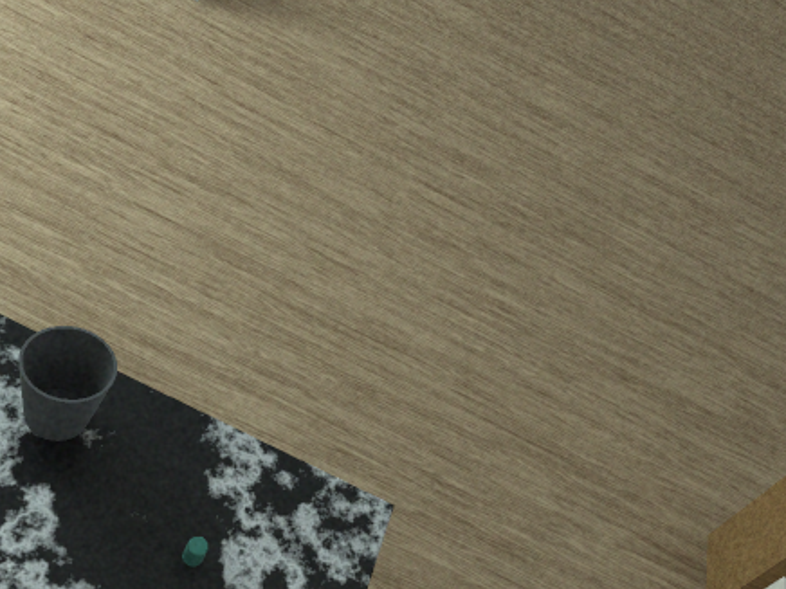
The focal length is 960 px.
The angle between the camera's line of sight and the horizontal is 42°.
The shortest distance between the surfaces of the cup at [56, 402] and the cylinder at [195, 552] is 145 millimetres.
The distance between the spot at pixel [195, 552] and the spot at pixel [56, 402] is 177 millimetres.
